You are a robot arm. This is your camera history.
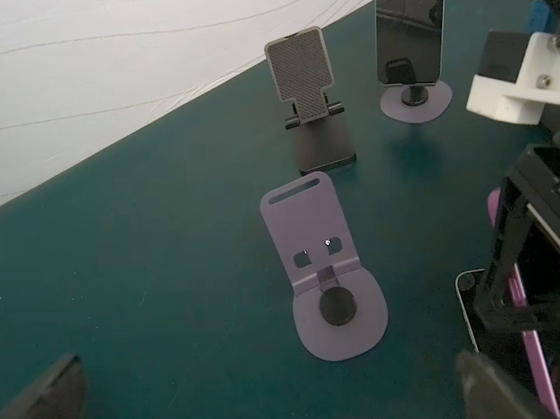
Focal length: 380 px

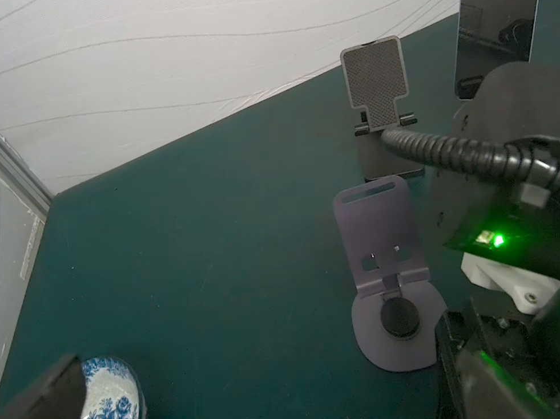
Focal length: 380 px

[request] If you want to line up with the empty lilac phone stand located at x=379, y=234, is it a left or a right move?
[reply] right
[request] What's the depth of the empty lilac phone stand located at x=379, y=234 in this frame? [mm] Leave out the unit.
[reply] 301
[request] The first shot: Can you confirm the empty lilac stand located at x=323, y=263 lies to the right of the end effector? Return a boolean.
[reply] True
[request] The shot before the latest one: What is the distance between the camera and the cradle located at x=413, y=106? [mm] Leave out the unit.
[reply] 483
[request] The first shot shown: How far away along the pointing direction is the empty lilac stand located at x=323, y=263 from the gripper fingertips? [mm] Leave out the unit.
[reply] 182
